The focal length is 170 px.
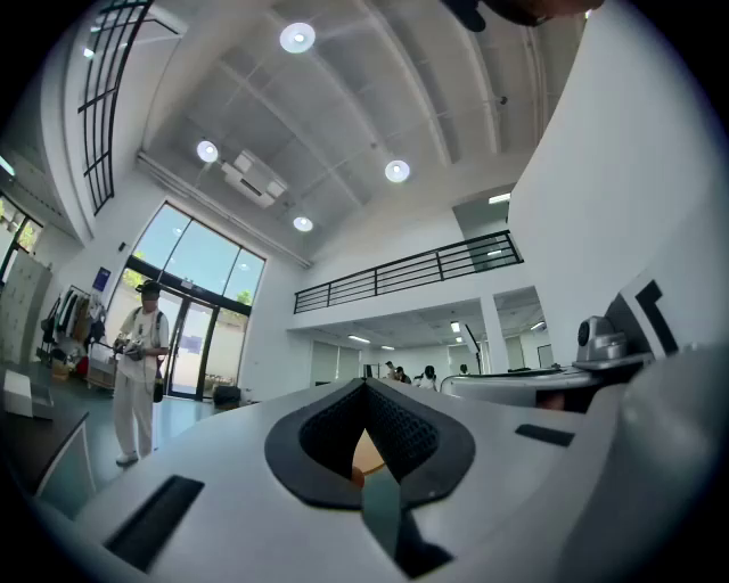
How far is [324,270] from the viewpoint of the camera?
5149mm

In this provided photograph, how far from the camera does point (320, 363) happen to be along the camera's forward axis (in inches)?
232.01

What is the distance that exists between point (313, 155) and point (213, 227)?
3191 mm

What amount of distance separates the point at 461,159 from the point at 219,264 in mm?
6891

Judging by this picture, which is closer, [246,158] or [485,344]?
[246,158]

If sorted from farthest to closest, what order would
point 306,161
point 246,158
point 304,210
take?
point 304,210
point 306,161
point 246,158

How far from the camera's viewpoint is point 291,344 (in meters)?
4.984

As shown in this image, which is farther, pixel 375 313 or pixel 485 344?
pixel 485 344

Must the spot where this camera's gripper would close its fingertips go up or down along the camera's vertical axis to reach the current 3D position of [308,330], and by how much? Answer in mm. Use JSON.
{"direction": "down", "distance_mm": 1027}

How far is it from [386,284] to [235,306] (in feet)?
12.818

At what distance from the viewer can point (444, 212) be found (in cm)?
351.4

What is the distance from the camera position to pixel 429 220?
3.660 meters

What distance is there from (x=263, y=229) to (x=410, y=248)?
164.61 inches

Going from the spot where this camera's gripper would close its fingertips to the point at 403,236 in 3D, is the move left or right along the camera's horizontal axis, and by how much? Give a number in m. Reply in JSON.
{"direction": "right", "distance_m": 0.981}

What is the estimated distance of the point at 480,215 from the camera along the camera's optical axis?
406.4 centimetres

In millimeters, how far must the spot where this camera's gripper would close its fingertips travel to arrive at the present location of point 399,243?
4151

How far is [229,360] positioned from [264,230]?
372.5 centimetres

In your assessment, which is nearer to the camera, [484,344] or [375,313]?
[375,313]

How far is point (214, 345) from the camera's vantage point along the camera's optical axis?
10.946 feet

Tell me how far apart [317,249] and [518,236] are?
17.518 ft

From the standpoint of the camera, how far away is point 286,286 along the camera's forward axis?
522.5cm

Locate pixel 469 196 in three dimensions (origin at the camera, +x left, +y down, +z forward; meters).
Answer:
(-2.398, -2.297, 3.152)

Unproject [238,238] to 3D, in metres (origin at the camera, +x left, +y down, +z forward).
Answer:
(3.418, -1.678, 4.033)

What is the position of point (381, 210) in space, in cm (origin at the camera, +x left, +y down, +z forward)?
(-52.1, -249.5, 449.2)

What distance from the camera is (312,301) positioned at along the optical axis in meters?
4.909

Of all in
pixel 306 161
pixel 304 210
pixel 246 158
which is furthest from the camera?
pixel 304 210

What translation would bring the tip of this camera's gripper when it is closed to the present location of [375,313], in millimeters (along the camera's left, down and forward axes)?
(-252, 244, 3333)
